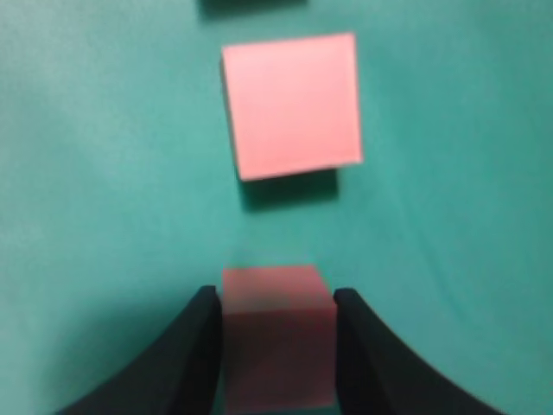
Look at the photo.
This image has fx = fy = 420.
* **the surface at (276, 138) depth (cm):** 10
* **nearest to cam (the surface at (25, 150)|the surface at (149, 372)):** surface at (149, 372)
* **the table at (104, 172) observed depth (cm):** 12
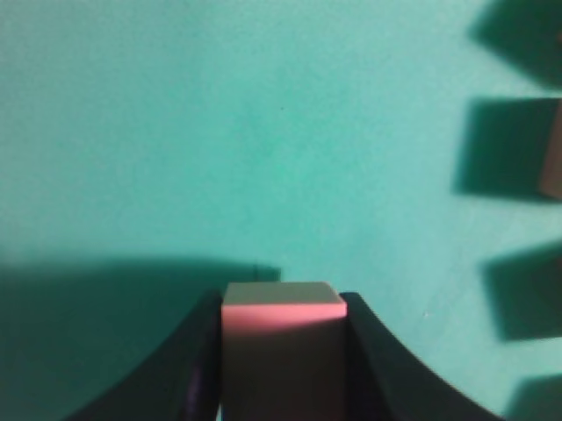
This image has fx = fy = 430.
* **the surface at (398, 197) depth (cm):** 14
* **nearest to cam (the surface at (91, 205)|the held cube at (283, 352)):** held cube at (283, 352)
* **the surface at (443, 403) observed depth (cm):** 7
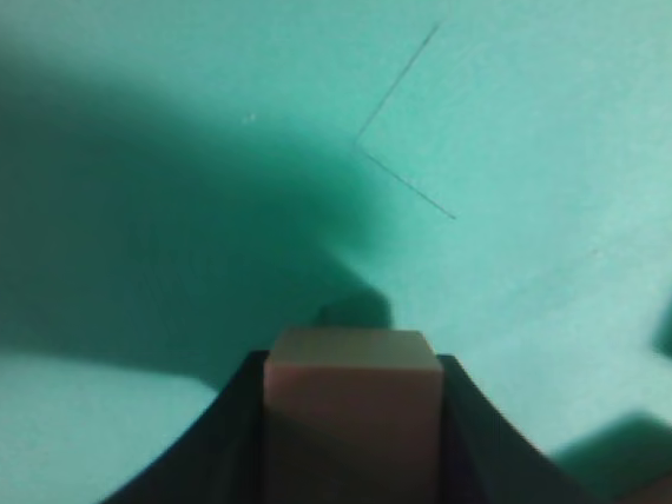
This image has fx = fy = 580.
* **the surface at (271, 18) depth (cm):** 11
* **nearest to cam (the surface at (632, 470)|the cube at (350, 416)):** cube at (350, 416)
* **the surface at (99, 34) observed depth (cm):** 12
